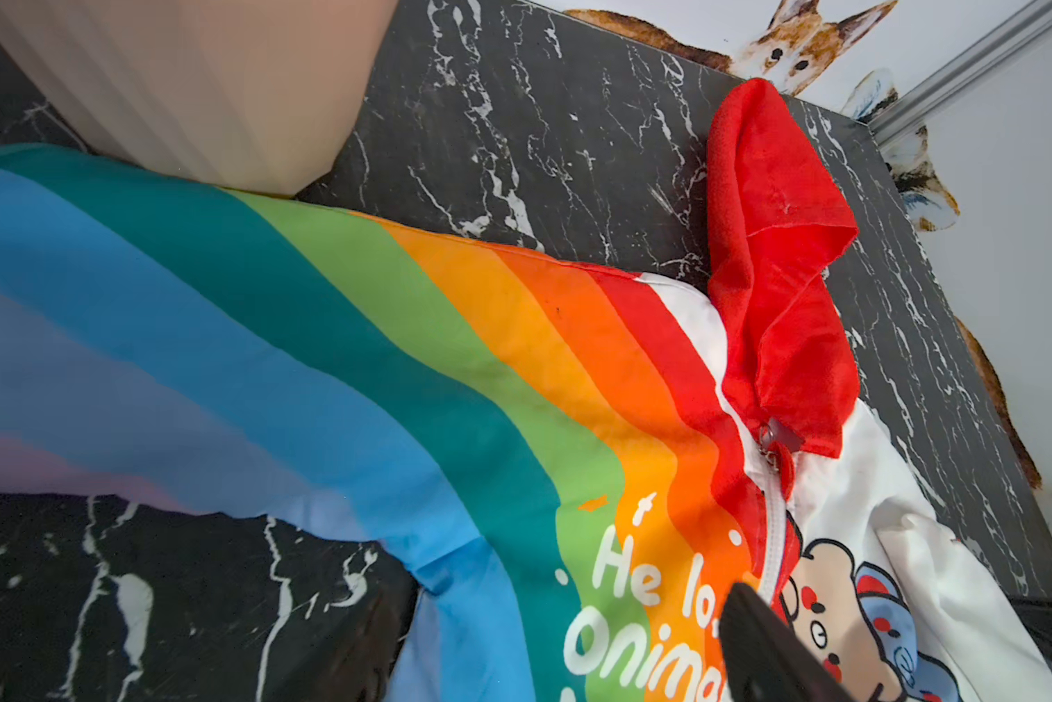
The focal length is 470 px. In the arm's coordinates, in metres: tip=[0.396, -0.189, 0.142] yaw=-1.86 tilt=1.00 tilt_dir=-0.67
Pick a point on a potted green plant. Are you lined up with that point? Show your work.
Potted green plant: pixel (200, 58)
Spot straight below the gripper: (414, 590)
Gap right in the picture ≈ -0.097 m
Gap up in the picture ≈ 0.128 m
Picture right, in the arm's axes = (cos(yaw), sin(yaw)) = (cos(-1.86), sin(-1.86)) = (-0.285, -0.958)
Picture up, in the arm's axes = (-sin(yaw), cos(yaw)) = (0.958, -0.285)
Move = gap right · picture right + gap up · picture up = -0.097 · (-0.285, -0.958) + 0.128 · (0.958, -0.285) = (0.150, 0.056) m
Goal = tip + move = (0.396, -0.189) + (0.150, 0.056) = (0.546, -0.133) m
Length of the move = √(0.150² + 0.056²) = 0.160 m
Lined up (within 0.02 m)? 0.160 ≥ 0.02, so no
